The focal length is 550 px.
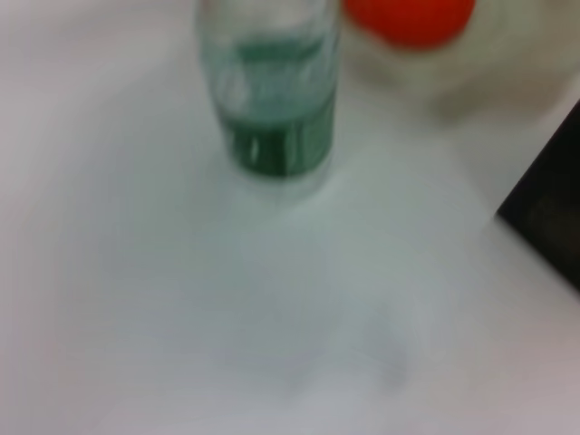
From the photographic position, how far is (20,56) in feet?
1.211

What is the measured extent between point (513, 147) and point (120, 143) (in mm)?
234

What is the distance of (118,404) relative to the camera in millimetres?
269

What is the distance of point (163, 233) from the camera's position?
308mm

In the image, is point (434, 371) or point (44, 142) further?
point (44, 142)

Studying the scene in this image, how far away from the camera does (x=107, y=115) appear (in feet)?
1.133

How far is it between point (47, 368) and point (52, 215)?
0.087 m

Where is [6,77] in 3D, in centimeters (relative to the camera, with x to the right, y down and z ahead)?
(-18.9, -9.2, 36.2)

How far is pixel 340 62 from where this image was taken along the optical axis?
35.4 centimetres

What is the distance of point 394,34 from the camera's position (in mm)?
334

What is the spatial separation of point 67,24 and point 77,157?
4.34 inches

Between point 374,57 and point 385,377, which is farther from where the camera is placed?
point 374,57

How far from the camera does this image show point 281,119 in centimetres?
23.8

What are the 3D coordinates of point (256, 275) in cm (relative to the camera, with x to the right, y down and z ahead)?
(-2.2, 3.1, 29.5)

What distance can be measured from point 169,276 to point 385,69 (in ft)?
0.612

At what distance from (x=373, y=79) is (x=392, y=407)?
198 mm

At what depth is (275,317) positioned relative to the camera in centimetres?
28.5

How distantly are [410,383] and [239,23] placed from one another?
18.3 cm

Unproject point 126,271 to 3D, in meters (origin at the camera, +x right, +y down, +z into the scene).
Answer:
(-0.092, 0.029, 0.299)

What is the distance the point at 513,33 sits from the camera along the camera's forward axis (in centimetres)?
35.9

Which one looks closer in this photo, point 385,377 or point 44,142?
point 385,377
